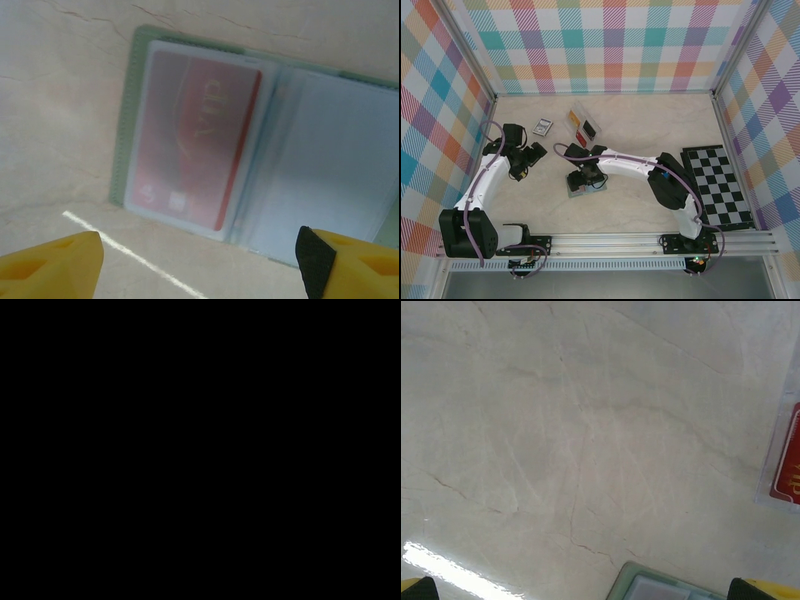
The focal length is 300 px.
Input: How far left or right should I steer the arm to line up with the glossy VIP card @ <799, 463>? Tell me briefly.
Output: I'd say 7.3 inches to the right.
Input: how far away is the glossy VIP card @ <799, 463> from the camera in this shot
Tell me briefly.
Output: I'd estimate 9.8 inches.
